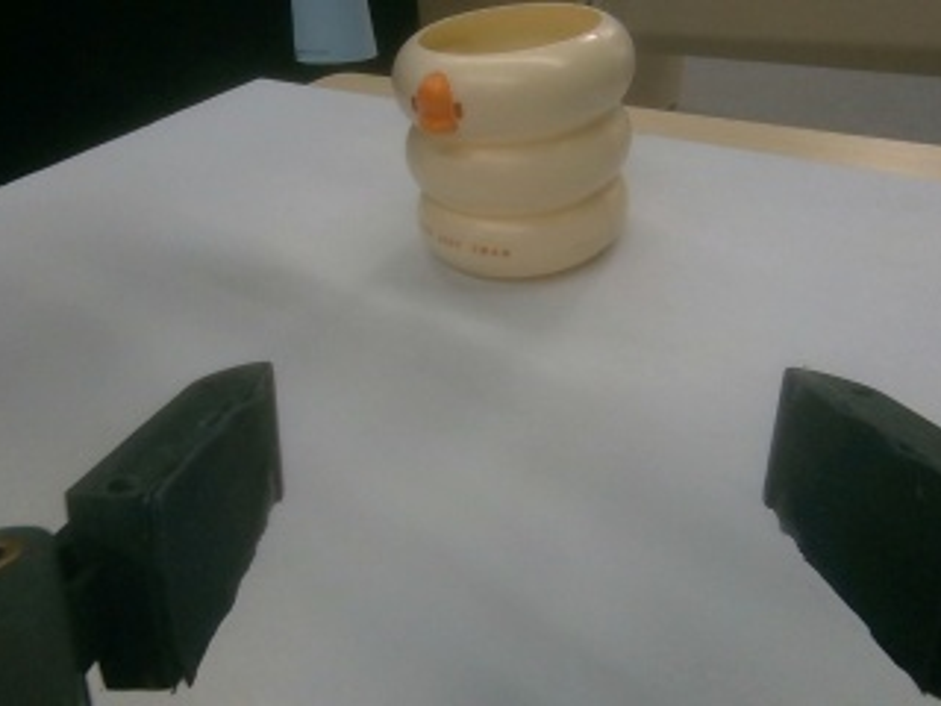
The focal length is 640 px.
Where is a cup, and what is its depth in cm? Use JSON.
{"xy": [519, 139], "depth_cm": 25.6}
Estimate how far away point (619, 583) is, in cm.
18.1
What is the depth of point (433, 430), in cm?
23.4
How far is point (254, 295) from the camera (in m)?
0.314
